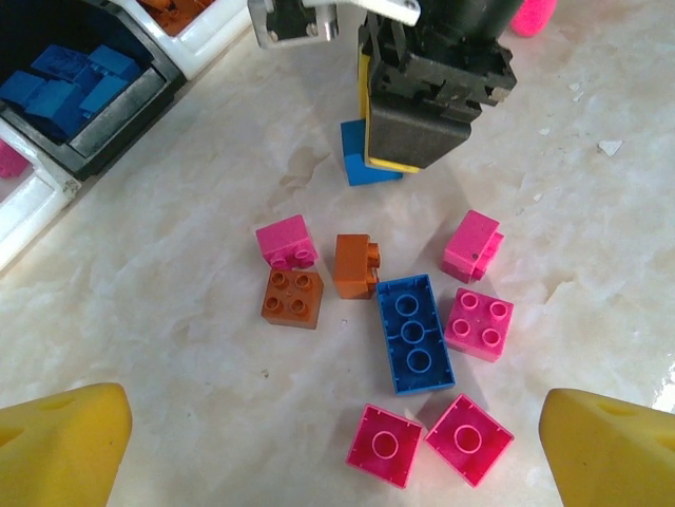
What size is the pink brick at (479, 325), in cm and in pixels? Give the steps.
Actual size ≈ 3.1 cm
Opposite edges: (449, 316), (506, 334)
Apparent size = √((506 - 449)² + (334 - 316)²) = 60 px
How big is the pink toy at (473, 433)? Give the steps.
Actual size ≈ 3.1 cm
Opposite edges: (448, 463), (489, 415)
Apparent size = √((489 - 448)² + (463 - 415)²) = 63 px
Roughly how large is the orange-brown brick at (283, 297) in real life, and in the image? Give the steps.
Actual size ≈ 3.4 cm
Opposite edges: (264, 295), (320, 301)
Apparent size = √((320 - 264)² + (301 - 295)²) = 56 px
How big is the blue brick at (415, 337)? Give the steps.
Actual size ≈ 6.3 cm
Opposite edges: (404, 278), (425, 390)
Apparent size = √((425 - 404)² + (390 - 278)²) = 114 px
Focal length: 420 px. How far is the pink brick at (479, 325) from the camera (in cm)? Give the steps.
Depth = focal length × actual size / apparent size = 420 × 3.1 / 60 = 21.7 cm
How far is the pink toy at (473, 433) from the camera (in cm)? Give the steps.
Depth = focal length × actual size / apparent size = 420 × 3.1 / 63 = 20.7 cm
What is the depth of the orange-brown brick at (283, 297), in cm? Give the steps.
Depth = focal length × actual size / apparent size = 420 × 3.4 / 56 = 25.5 cm
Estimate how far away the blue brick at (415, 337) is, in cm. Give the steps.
Depth = focal length × actual size / apparent size = 420 × 6.3 / 114 = 23.2 cm
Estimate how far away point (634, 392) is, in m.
0.218
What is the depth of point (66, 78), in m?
0.375
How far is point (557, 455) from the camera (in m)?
0.089
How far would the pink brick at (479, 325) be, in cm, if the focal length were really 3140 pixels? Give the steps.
Depth = focal length × actual size / apparent size = 3140 × 3.1 / 60 = 162.2 cm
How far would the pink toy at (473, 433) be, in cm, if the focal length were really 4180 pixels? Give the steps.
Depth = focal length × actual size / apparent size = 4180 × 3.1 / 63 = 205.7 cm
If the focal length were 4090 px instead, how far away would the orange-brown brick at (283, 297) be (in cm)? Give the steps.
Depth = focal length × actual size / apparent size = 4090 × 3.4 / 56 = 248.3 cm
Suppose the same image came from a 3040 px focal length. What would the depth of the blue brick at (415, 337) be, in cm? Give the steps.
Depth = focal length × actual size / apparent size = 3040 × 6.3 / 114 = 168.0 cm
